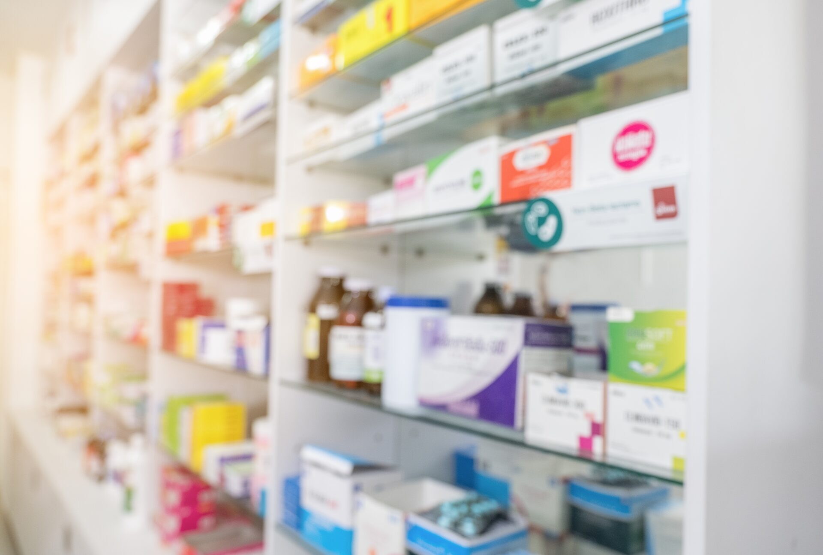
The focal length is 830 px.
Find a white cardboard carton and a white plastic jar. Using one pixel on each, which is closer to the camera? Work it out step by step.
White cardboard carton: pixel (635, 143), depth ≈ 63.3 cm
White plastic jar: pixel (406, 347), depth ≈ 82.4 cm
Comparison: 63.3 < 82.4
Closer to the camera: white cardboard carton
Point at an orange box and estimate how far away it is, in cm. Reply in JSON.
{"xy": [537, 164], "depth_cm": 70.9}
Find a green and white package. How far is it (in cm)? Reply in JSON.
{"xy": [647, 348], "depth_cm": 61.7}
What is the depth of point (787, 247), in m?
0.612
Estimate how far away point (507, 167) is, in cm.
74.1
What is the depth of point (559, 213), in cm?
67.5
